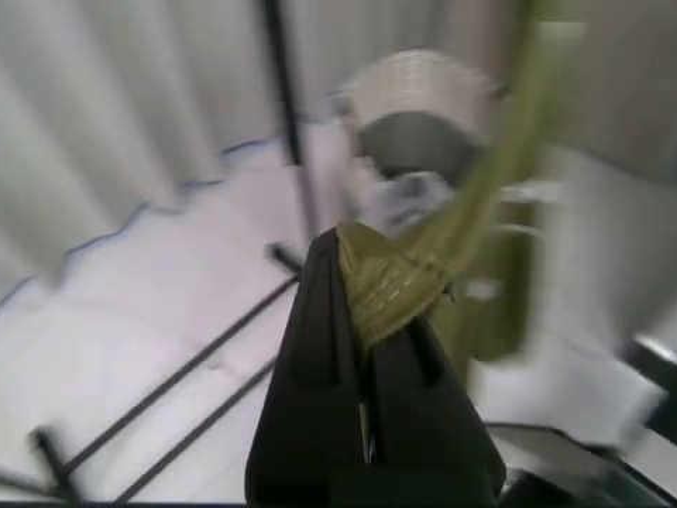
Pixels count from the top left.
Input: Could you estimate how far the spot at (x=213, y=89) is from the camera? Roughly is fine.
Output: Looks like 132 centimeters.
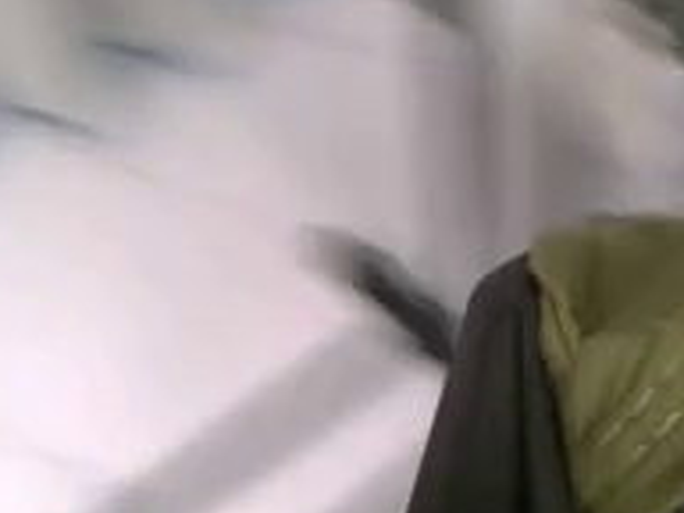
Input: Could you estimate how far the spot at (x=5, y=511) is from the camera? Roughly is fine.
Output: Looks like 106 centimeters.
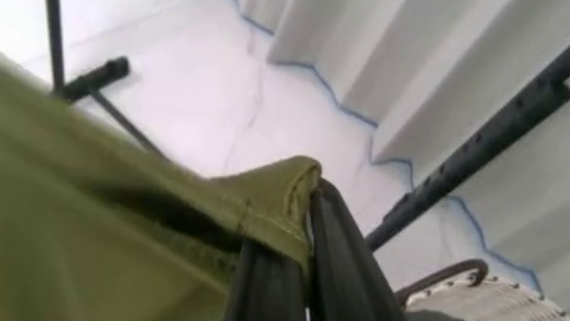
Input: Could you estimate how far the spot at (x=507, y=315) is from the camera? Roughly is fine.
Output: Looks like 74 centimeters.
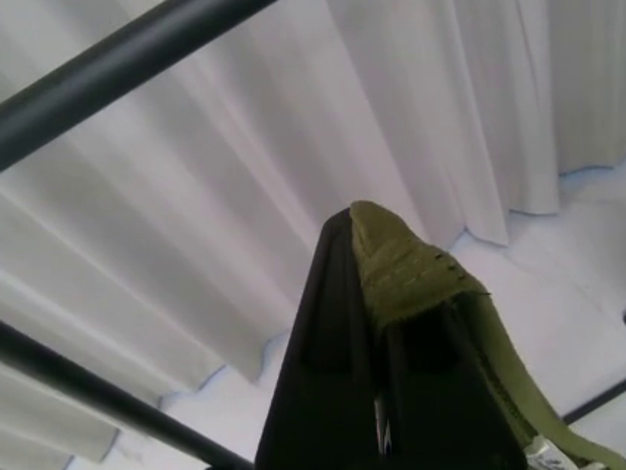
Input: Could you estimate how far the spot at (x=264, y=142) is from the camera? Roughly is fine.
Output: Looks like 95 centimeters.
